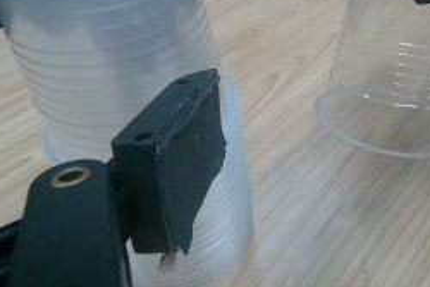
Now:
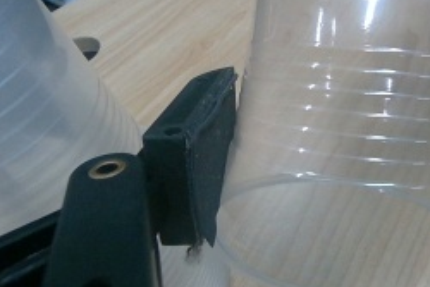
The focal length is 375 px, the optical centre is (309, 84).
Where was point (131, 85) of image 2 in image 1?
hidden
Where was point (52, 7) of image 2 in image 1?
out of view
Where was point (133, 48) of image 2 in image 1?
hidden
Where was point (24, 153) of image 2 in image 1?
[146, 20]
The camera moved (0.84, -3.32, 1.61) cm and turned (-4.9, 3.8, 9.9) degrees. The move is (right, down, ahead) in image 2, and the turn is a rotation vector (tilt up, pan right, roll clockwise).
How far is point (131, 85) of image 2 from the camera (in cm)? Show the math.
Same point in image 1: hidden, so can't triangulate
Depth ≈ 30.4 cm
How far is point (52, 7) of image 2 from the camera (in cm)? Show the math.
Same point in image 1: out of view, so can't triangulate
Depth ≈ 160.3 cm
